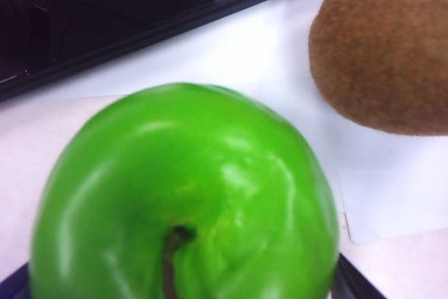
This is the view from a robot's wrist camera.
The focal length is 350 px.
### how far left-right is the black phone at (x=66, y=1) relative to the hand
left: 5.5 cm

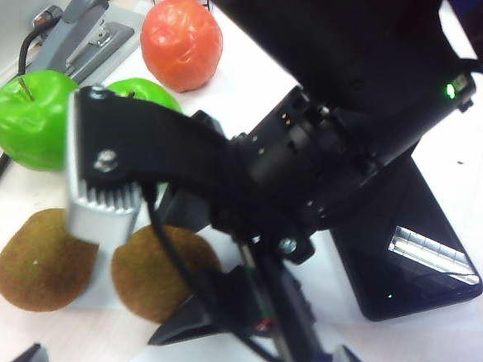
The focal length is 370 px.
### how far left-right is the fruit at (x=181, y=33) relative to the hand
left: 2.9 cm

